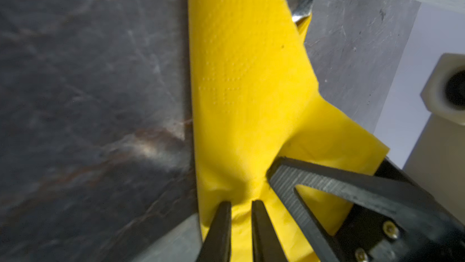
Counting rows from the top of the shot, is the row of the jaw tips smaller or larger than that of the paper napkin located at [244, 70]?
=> larger
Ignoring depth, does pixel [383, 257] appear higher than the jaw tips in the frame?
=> no
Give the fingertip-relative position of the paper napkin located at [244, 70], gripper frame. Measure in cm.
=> 0.4 centimetres to the right, then 6.6 centimetres up, then 1.1 centimetres forward
